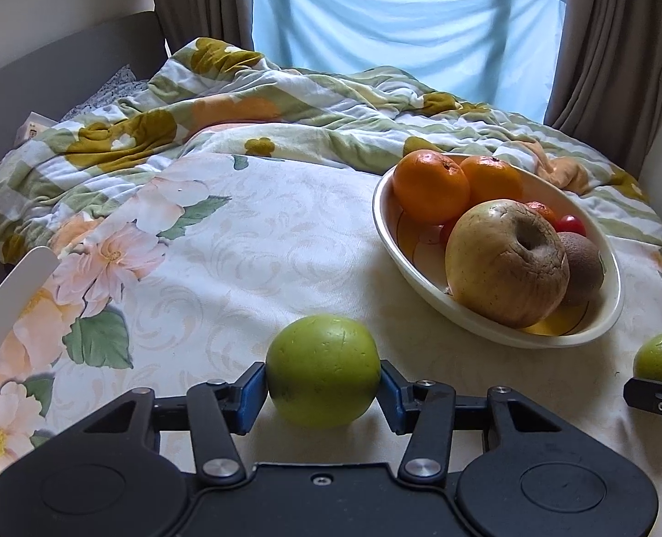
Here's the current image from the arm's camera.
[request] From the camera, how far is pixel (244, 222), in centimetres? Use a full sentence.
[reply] The distance between the lens and pixel (244, 222) is 25.9 cm.
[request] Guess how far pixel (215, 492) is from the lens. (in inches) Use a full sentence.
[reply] Pixel (215, 492) has a depth from the camera of 2.0 in.
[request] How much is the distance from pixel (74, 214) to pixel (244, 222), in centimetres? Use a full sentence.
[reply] The segment joining pixel (74, 214) and pixel (244, 222) has a length of 60.0 cm.
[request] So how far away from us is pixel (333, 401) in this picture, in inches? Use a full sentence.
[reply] Pixel (333, 401) is at a depth of 4.6 in.
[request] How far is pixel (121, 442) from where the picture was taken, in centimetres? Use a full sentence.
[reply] Measured from the camera, pixel (121, 442) is 6.0 cm away.
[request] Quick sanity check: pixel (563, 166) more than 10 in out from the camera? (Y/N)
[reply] Y.
